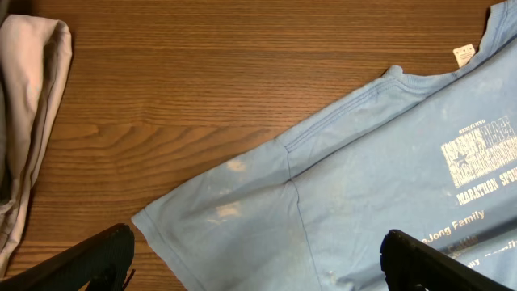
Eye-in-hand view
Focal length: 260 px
remaining stroke from the gripper tips to the white size tag at (465, 52):
0.26 m.
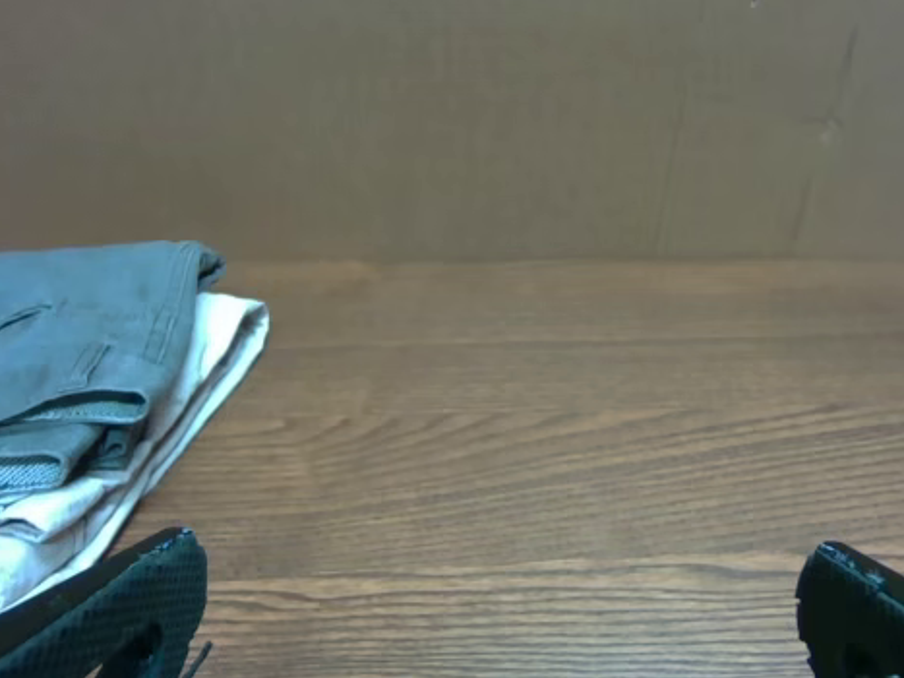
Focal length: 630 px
remaining stroke from the gripper tips to the fabric at (37, 338):
0.22 m.
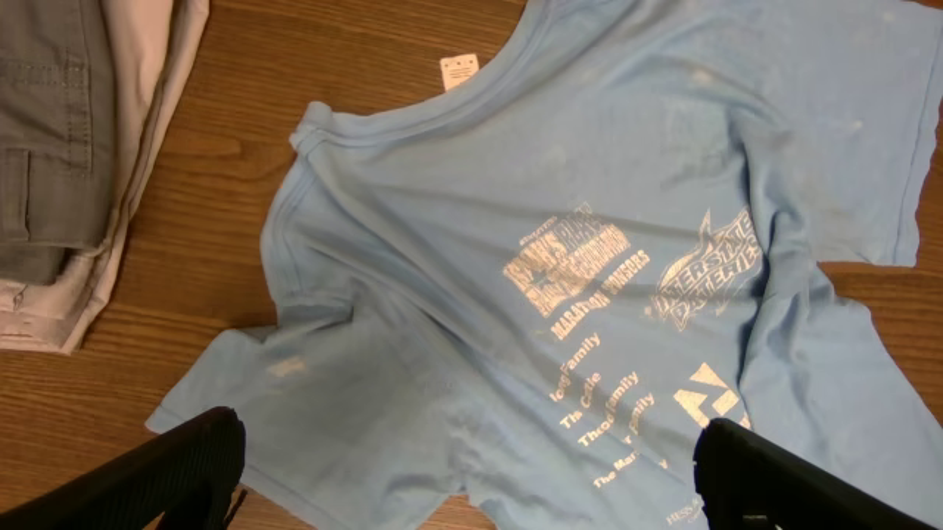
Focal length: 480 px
remaining stroke from the gripper tips to the light blue t-shirt at (548, 236):
0.25 m.
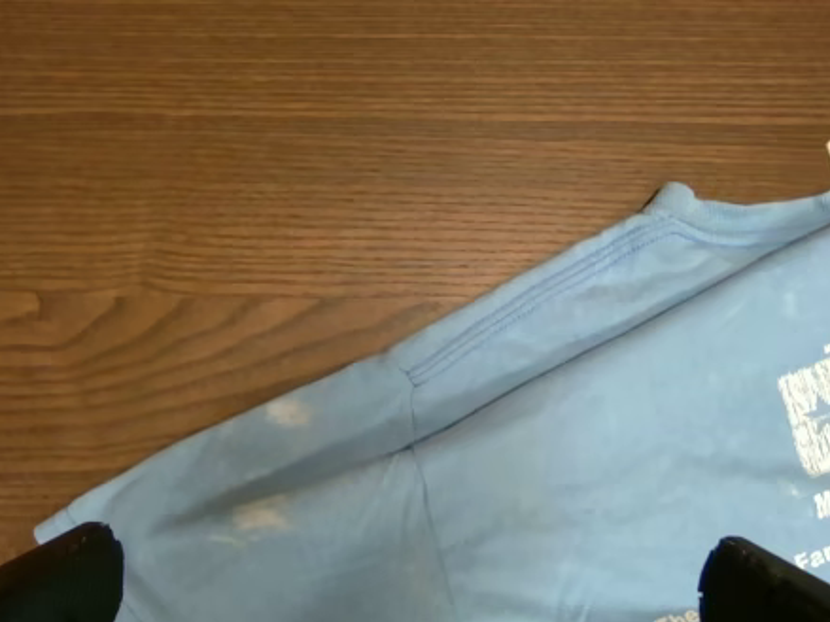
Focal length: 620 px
remaining stroke from the gripper tips to the fabric at (740, 375):
0.19 m.
